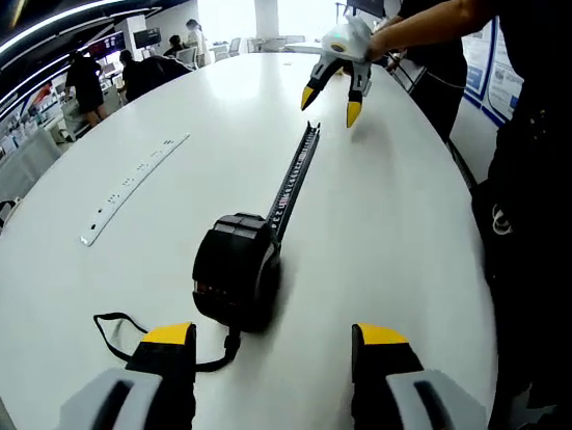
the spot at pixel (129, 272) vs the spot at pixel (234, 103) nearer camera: spot at pixel (129, 272)
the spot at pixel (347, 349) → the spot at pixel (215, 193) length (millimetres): 243
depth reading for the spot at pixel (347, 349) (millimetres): 159
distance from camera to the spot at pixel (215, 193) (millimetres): 285
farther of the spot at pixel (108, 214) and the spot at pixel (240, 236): spot at pixel (108, 214)
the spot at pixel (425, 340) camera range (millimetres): 157
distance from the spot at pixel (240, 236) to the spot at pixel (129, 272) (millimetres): 173
